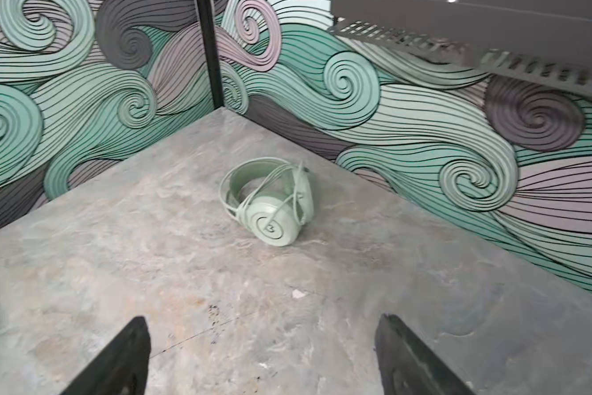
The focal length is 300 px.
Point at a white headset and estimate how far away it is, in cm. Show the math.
Pixel: (275, 223)
Opposite edges: (245, 227), (294, 164)
Size in the image = √((294 − 245)² + (227 − 164)²) = 80 px
Physical size ≈ 14.9 cm
Distance from the camera = focal length × physical size ÷ size in the image = 300 × 14.9 ÷ 80 = 55.9 cm
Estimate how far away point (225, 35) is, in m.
0.855
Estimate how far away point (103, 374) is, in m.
0.071
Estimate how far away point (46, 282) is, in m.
0.540
